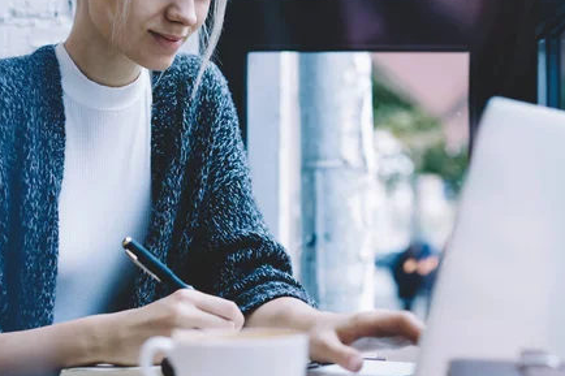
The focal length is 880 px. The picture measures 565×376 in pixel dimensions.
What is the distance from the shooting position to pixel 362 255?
6.08 ft

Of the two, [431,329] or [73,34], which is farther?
[73,34]

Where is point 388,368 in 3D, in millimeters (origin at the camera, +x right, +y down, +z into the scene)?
(113, 193, 939)

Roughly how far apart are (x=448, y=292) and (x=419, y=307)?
10.9ft

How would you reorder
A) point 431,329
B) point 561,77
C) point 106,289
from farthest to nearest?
point 561,77
point 106,289
point 431,329

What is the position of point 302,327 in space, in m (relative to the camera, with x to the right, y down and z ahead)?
(0.02, 0.17, 1.07)

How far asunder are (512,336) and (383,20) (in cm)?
121

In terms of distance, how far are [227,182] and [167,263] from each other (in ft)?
0.53

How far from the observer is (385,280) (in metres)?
1.93

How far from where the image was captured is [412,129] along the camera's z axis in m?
2.01

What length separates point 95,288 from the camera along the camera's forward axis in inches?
53.7

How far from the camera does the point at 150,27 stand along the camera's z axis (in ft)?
4.31

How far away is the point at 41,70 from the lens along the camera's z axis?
1.39 m

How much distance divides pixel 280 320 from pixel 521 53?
94 cm

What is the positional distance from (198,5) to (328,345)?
25.6 inches

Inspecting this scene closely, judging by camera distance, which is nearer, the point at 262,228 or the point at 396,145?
the point at 262,228

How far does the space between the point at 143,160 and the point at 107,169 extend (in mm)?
68

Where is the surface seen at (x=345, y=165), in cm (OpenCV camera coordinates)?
(13, -5, 184)

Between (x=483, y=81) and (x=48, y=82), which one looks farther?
(x=483, y=81)

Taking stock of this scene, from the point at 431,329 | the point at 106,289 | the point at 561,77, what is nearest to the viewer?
the point at 431,329

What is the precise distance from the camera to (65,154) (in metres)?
1.39

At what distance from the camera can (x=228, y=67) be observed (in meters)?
1.81

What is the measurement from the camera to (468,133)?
72.1 inches
